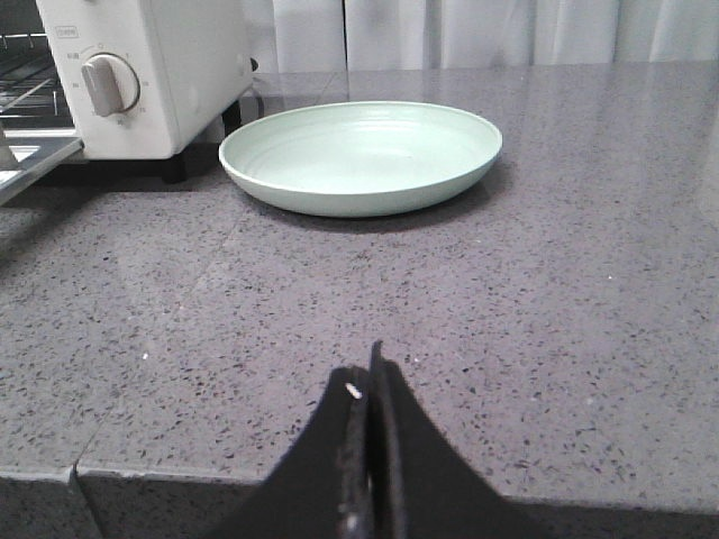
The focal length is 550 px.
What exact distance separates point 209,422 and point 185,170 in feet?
0.825

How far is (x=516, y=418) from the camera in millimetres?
199

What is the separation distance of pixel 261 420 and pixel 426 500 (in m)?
0.145

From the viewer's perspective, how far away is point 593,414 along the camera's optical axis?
19.8 centimetres

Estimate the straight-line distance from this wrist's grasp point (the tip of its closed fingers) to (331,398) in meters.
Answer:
0.022

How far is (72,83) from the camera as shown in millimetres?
354

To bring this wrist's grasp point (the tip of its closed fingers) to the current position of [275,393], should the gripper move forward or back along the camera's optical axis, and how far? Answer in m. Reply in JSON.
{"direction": "forward", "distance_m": 0.099}

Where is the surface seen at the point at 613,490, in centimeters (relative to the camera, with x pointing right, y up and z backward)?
(7.9, -7.2, -17.2)

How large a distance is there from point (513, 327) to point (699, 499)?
0.305ft

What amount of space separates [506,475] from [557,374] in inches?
2.16

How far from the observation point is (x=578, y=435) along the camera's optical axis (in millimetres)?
191

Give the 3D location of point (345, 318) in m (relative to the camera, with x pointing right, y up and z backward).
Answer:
(-0.005, -0.029, -0.255)

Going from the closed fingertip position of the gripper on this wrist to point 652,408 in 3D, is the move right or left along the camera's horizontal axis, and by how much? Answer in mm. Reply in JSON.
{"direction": "right", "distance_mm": 103}

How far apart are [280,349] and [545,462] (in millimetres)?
113

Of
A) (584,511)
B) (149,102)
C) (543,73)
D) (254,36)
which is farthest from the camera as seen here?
(254,36)

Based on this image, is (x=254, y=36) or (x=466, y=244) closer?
(x=466, y=244)

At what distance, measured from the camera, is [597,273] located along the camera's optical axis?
277mm

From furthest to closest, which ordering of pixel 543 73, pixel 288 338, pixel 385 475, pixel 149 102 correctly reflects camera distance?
pixel 543 73
pixel 149 102
pixel 288 338
pixel 385 475

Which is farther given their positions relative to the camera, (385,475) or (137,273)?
(137,273)

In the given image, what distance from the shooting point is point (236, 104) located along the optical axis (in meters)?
0.521

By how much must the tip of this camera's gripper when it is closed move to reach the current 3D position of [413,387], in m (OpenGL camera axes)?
(0.019, -0.019, -0.098)

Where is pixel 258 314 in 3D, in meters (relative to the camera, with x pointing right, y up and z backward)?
(-0.046, -0.028, -0.261)

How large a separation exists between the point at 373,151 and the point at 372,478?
357 mm

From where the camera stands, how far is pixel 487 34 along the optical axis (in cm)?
68.8

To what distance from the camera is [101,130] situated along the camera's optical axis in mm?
367

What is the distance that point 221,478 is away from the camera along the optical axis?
18.3 cm
